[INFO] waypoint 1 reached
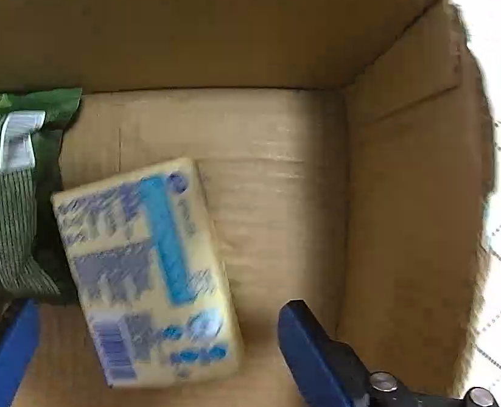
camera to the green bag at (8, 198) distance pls about 14.1 centimetres
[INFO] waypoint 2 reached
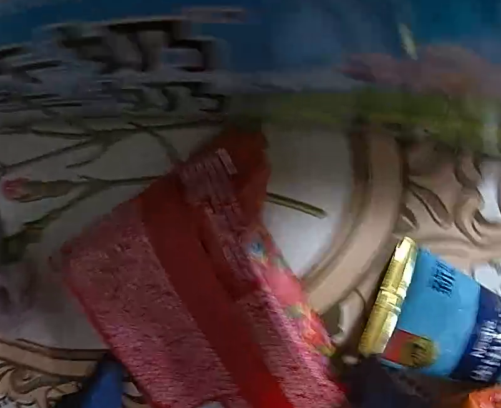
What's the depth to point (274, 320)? about 10.8 centimetres
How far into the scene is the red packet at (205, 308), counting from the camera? about 10.9 centimetres
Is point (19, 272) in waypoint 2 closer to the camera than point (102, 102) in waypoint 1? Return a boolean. true
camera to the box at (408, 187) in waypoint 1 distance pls about 13.2 centimetres
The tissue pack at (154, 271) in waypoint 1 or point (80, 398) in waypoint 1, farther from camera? point (80, 398) in waypoint 1
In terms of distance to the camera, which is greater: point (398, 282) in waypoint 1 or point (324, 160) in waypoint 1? point (324, 160) in waypoint 1
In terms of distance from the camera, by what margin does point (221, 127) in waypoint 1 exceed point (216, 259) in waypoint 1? about 4.1 centimetres
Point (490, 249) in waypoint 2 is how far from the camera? about 12.1 centimetres
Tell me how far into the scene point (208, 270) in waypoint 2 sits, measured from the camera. about 10.9 centimetres
